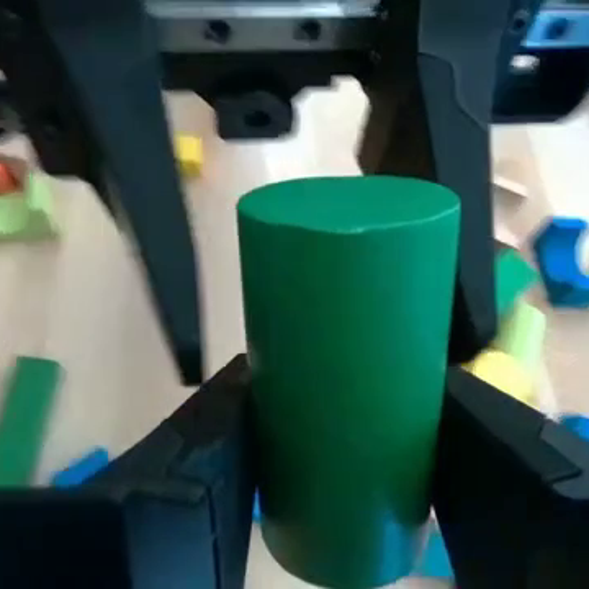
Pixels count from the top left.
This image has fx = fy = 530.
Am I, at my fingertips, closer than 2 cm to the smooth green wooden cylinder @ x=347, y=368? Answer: No.
